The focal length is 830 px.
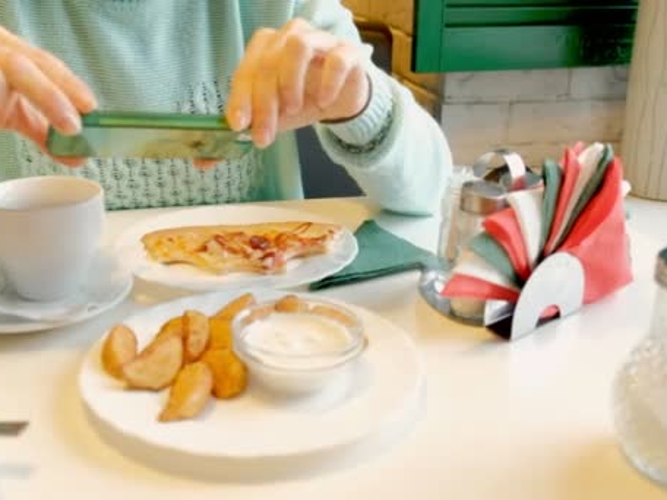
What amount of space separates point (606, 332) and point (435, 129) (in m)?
0.45

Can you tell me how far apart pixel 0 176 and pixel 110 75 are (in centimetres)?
21

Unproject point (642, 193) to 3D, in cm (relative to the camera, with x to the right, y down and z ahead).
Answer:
(51, -9, 138)

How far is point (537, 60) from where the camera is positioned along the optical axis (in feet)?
4.77

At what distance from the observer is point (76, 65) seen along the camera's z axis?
114cm

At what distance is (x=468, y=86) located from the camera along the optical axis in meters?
1.51

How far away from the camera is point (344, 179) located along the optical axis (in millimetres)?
1721

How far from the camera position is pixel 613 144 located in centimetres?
161

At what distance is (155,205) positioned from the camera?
3.78 feet

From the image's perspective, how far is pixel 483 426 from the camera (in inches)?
23.1

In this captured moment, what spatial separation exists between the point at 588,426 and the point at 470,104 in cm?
101

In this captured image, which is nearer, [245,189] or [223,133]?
[223,133]

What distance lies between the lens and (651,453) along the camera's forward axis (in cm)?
52

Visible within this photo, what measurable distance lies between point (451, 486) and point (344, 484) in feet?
0.22

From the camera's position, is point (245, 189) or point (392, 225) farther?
point (245, 189)

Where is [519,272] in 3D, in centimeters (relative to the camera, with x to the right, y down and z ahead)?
(16, 2, 73)

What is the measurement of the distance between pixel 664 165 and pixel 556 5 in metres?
0.33

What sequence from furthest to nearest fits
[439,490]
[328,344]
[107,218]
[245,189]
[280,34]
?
1. [245,189]
2. [107,218]
3. [280,34]
4. [328,344]
5. [439,490]

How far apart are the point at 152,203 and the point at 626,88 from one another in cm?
93

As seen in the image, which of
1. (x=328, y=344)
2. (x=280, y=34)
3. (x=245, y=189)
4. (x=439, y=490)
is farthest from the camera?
(x=245, y=189)

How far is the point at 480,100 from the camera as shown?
152 cm

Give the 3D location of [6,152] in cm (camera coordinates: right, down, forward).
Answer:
(-45, -13, 113)

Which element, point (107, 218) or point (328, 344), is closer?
point (328, 344)
